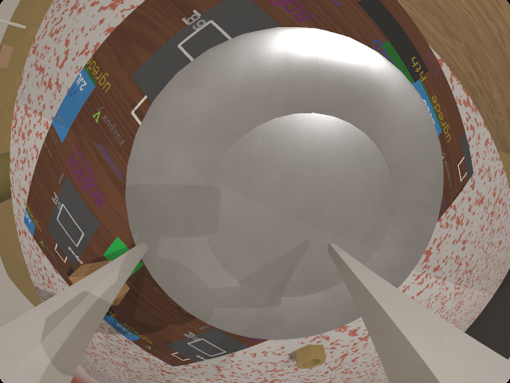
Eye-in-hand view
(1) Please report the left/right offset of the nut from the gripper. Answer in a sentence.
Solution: That's 6.9 centimeters to the right.
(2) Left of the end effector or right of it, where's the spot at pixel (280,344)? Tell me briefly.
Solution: Right for the spot at pixel (280,344).
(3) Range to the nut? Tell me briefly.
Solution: Estimated at 15.0 centimeters.
